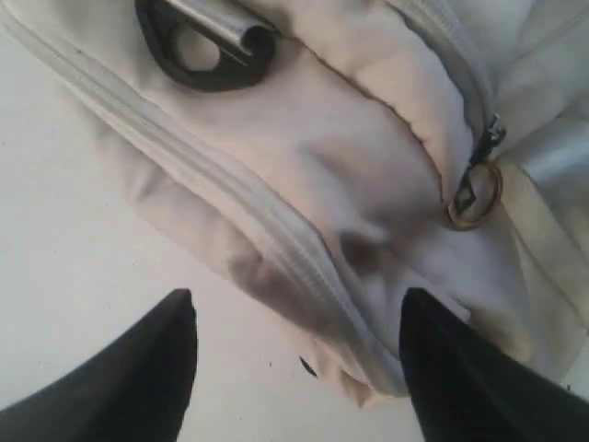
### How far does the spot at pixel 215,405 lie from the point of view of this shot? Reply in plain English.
In camera coordinates, the spot at pixel 215,405 has a depth of 26.6 cm.

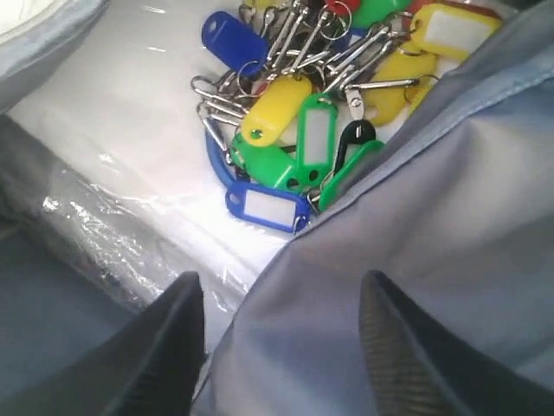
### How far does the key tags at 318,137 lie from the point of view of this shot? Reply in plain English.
In camera coordinates, the key tags at 318,137 has a depth of 22.3 cm.

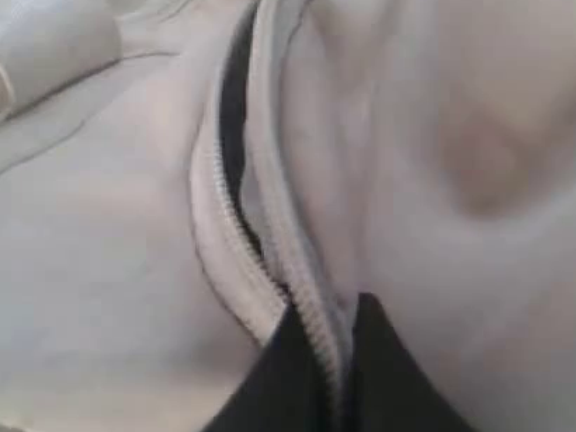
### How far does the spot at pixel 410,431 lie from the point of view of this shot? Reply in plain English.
In camera coordinates, the spot at pixel 410,431 has a depth of 7.8 cm.

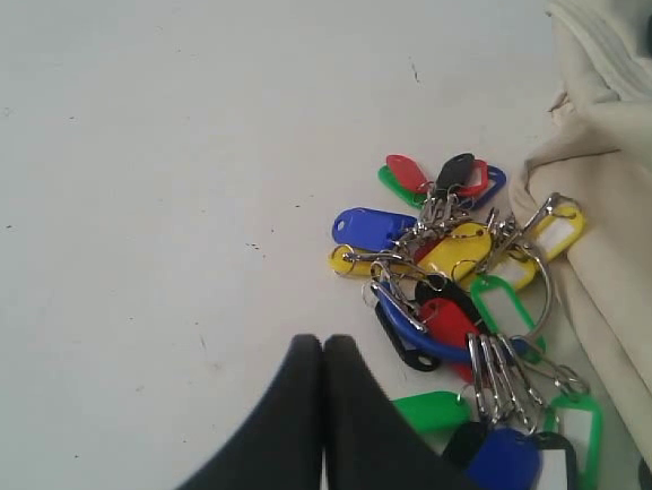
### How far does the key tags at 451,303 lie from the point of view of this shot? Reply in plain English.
In camera coordinates, the key tags at 451,303 has a depth of 27.6 cm.

